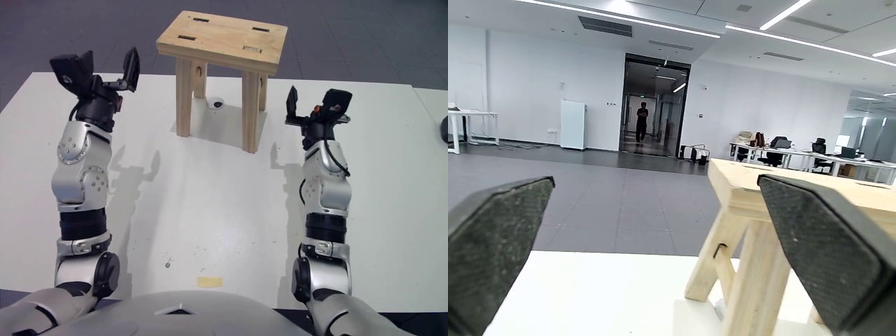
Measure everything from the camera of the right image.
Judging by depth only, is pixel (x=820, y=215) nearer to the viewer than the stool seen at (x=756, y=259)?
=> Yes.
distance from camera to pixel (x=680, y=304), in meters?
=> Approx. 0.34 m.
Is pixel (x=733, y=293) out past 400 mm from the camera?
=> No.
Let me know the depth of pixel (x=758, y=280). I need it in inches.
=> Approx. 7 in.
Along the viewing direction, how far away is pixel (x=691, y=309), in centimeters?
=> Approx. 34 cm.
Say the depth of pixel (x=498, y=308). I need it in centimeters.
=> Approx. 6 cm.
